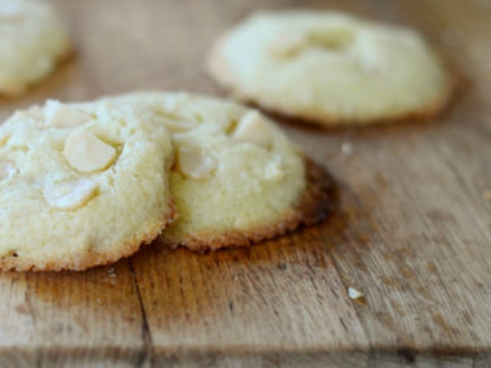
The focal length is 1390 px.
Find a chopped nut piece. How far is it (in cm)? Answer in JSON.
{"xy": [70, 194], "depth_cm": 30.7}
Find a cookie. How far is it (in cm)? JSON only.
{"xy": [332, 67], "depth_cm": 37.9}
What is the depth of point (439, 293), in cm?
31.3
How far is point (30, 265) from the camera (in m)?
0.304
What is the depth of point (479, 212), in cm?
34.3
